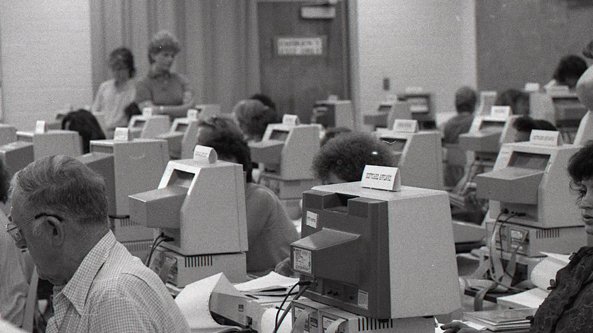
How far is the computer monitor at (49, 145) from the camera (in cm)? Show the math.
Edge pixels: (17, 139), (81, 137)
Physical size ≈ 32.3 cm
Apparent size = sqrt((81 - 17)^2 + (139 - 137)^2) = 64 px
Focal length ≈ 1020 px
Depth = focal length * physical size / apparent size = 1020 * 32.3 / 64 = 514.8 cm
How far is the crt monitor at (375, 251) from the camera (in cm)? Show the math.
Edge pixels: (289, 248), (455, 248)
Physical size ≈ 34.1 cm
Apparent size = 455 - 289 = 166 px
Depth = focal length * physical size / apparent size = 1020 * 34.1 / 166 = 209.5 cm
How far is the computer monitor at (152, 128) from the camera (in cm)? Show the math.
Edge pixels: (127, 127), (170, 126)
Physical size ≈ 30.6 cm
Apparent size = sqrt((170 - 127)^2 + (127 - 126)^2) = 43 px
Depth = focal length * physical size / apparent size = 1020 * 30.6 / 43 = 725.9 cm
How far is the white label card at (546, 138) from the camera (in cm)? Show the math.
Edge pixels: (529, 136), (560, 139)
Physical size ≈ 11.2 cm
Apparent size = sqrt((560 - 529)^2 + (139 - 136)^2) = 31 px
Depth = focal length * physical size / apparent size = 1020 * 11.2 / 31 = 368.5 cm
